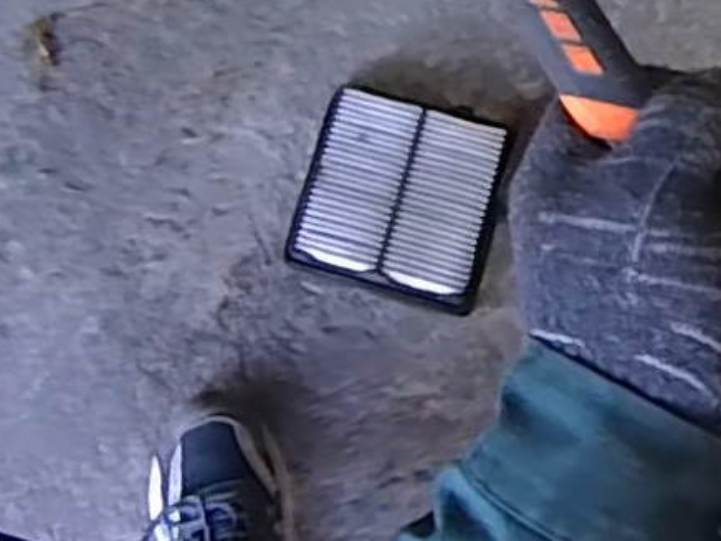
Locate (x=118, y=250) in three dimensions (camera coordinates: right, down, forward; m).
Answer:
(-0.206, -0.018, 0.893)

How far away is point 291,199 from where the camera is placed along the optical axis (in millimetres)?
887

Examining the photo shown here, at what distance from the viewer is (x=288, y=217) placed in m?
0.884

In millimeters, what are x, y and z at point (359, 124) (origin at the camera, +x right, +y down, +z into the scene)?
(0, -121, 847)

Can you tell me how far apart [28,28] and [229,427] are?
40.7 cm

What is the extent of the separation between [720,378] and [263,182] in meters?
0.642

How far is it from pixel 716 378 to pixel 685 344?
0.054ft

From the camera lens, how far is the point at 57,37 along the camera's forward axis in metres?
0.921

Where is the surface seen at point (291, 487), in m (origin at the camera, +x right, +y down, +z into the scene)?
(-0.053, 0.170, 0.834)

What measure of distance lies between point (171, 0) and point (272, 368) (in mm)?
344

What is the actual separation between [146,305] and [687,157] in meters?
0.657

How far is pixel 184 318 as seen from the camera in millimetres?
869

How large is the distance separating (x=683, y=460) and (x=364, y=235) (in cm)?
55.0

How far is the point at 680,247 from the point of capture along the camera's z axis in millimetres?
277

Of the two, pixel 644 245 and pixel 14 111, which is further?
pixel 14 111

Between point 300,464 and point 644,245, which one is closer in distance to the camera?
point 644,245

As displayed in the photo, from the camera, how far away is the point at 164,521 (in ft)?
2.625

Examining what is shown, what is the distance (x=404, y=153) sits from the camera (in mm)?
837

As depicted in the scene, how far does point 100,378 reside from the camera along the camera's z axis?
873 mm

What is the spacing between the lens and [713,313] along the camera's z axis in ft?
0.911
